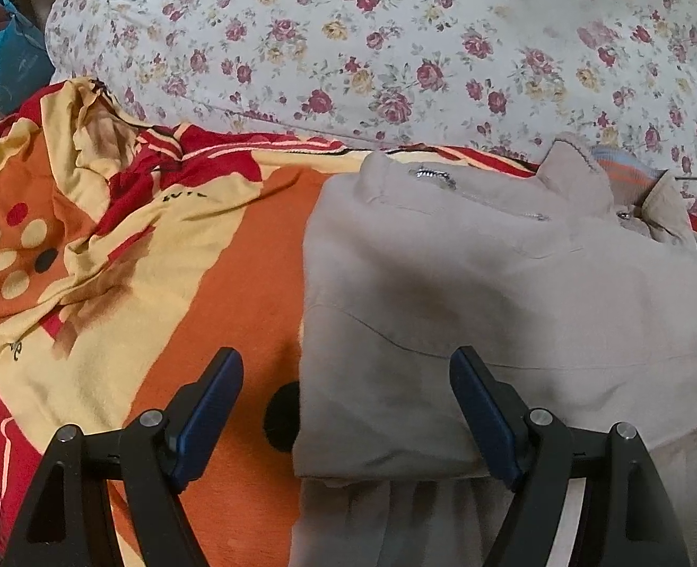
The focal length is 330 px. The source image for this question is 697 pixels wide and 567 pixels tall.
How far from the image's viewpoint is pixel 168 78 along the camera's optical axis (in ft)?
0.986

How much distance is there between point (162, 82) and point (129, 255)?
265 millimetres

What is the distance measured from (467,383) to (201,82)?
15.35 inches

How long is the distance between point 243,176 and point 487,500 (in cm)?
29.0

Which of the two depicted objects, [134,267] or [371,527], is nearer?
[371,527]

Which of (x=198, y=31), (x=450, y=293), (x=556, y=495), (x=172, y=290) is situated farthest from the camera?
(x=198, y=31)

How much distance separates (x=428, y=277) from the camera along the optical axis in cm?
16.1

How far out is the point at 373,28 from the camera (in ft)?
0.797

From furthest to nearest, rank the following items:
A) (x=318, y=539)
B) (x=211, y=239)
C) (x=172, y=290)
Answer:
(x=211, y=239) > (x=172, y=290) > (x=318, y=539)

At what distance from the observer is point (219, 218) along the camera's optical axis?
234 millimetres

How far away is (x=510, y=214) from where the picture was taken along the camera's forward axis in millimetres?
196

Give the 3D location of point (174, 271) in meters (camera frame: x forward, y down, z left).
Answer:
(0.195, -0.007, 0.114)

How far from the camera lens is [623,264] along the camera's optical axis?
0.174m

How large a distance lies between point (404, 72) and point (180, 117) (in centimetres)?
26.7

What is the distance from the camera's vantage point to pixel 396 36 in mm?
242

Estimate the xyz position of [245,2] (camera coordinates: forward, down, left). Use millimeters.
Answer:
(257, -317, 118)

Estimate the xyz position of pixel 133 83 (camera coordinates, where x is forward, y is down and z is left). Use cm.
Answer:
(30.9, -26.3, 29.0)

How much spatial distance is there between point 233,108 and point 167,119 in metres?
0.103

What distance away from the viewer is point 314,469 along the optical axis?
91 mm

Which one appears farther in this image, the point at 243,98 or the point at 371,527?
the point at 243,98

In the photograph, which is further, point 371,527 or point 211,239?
point 211,239

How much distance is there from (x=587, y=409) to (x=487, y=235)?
0.119m

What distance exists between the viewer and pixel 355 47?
10.02 inches
